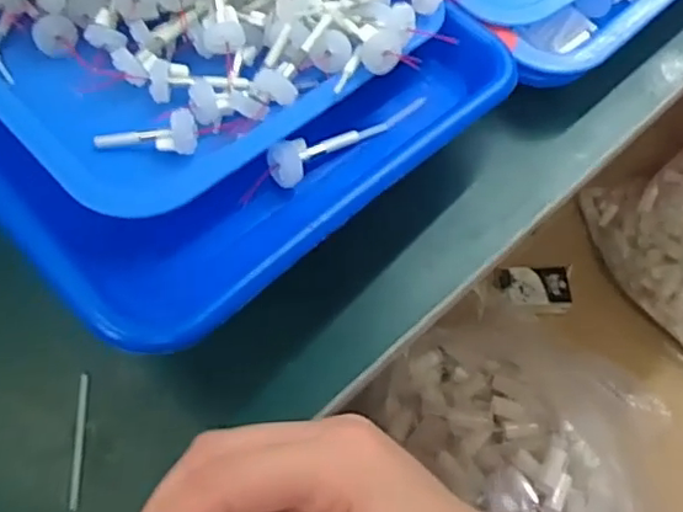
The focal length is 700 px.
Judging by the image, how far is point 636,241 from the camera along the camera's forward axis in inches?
41.51

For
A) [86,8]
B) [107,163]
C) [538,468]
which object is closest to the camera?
[107,163]

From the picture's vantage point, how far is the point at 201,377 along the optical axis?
0.366m

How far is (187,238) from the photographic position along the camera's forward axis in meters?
0.312

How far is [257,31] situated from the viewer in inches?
13.93

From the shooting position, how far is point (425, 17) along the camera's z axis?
14.27 inches

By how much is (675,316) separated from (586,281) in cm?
13.4

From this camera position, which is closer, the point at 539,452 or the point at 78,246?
the point at 78,246

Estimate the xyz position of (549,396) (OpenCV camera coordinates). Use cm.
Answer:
(23.0, 15.4, 80.1)

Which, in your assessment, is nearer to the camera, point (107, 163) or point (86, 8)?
point (107, 163)

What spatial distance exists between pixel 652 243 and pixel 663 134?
0.197 metres

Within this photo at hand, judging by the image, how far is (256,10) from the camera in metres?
0.356

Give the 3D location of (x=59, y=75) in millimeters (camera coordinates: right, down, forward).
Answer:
(-142, -91, 344)

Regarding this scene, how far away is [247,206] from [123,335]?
8.1 centimetres

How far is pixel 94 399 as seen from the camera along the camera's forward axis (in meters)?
0.347

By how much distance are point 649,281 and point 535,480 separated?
408mm

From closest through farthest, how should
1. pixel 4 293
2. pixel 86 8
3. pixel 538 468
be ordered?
1. pixel 86 8
2. pixel 4 293
3. pixel 538 468

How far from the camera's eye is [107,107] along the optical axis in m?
0.347

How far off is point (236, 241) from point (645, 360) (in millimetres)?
912

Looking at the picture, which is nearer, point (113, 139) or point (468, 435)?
point (113, 139)

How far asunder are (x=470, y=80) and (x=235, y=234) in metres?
0.154

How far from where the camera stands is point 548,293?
1095 millimetres

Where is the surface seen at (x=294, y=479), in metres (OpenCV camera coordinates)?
(-0.013, 0.062, 0.205)
